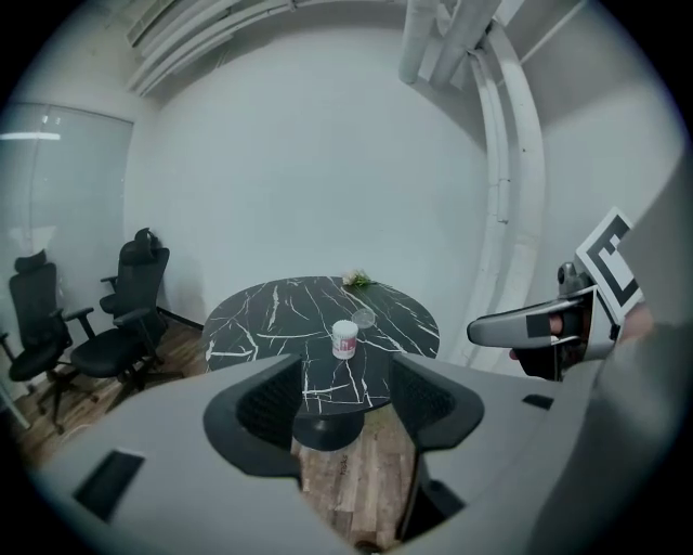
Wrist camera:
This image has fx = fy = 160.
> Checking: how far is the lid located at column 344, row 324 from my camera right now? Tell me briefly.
Maybe 13.9 inches.
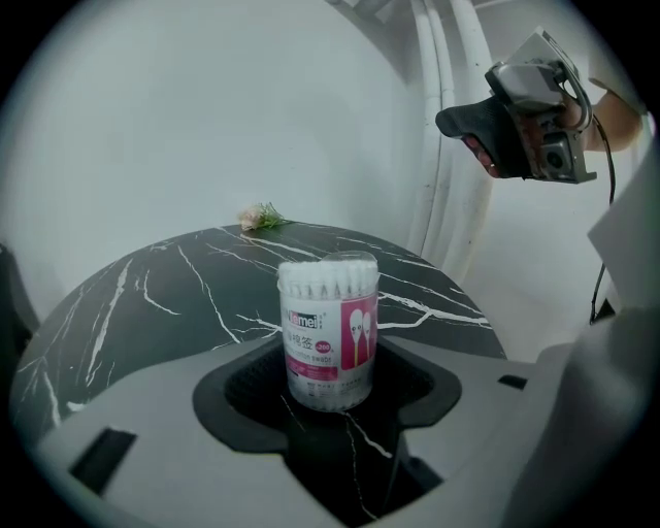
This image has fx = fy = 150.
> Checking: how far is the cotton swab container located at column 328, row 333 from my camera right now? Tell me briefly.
Maybe 2.4 inches.
